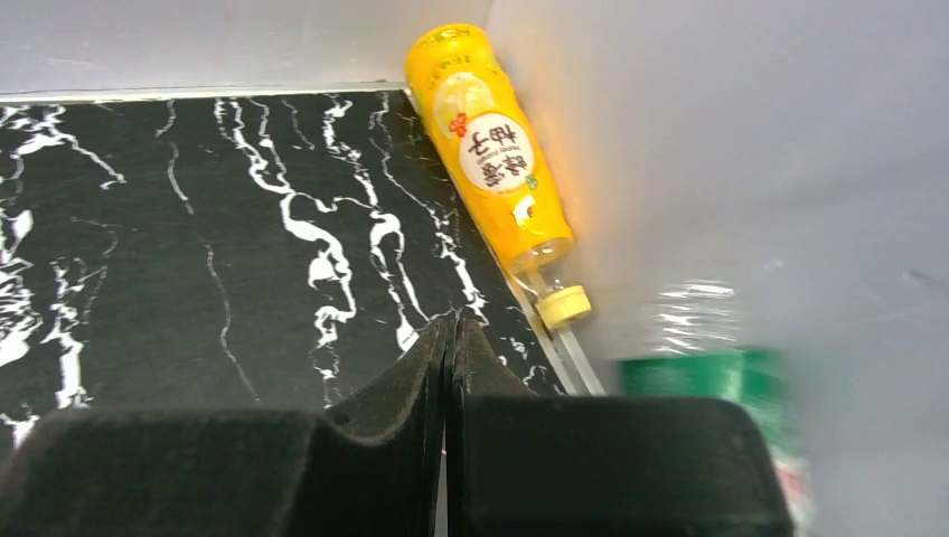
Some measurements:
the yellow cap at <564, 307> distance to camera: 28.9 centimetres
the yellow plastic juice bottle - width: 5.8 centimetres
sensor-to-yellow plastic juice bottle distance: 30.4 centimetres
